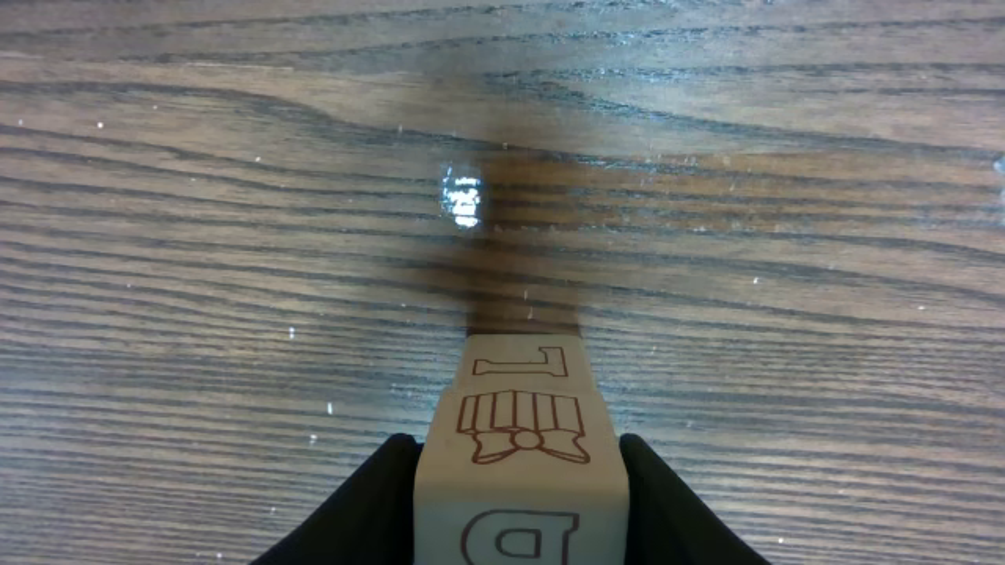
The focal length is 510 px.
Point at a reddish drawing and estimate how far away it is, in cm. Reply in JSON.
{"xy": [514, 421], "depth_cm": 8.9}
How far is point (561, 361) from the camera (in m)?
0.113
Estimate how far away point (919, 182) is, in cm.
11.5
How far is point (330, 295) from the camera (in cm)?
12.7
